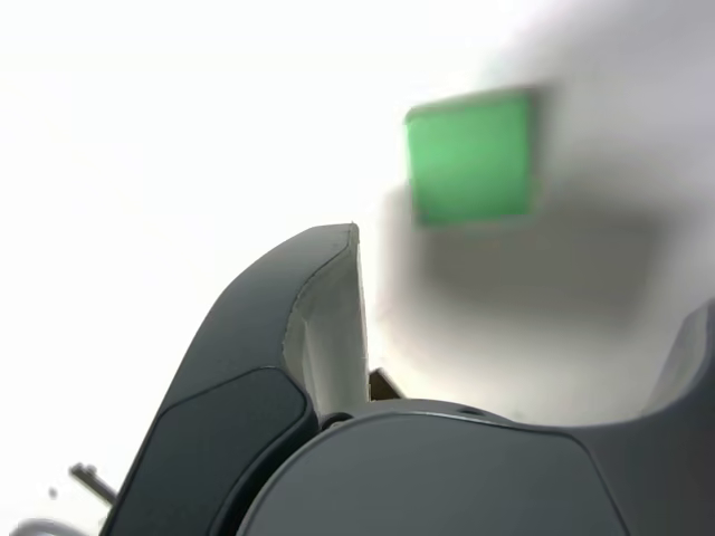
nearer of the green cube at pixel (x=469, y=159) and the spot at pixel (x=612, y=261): the green cube at pixel (x=469, y=159)
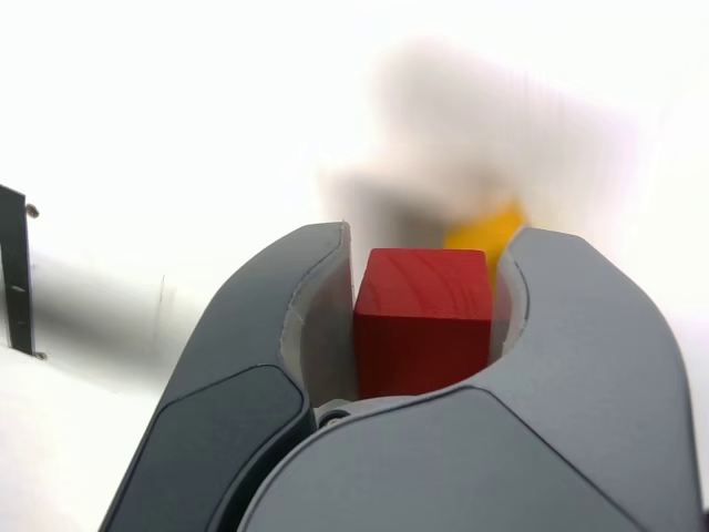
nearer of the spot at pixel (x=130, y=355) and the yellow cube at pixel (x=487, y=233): the yellow cube at pixel (x=487, y=233)
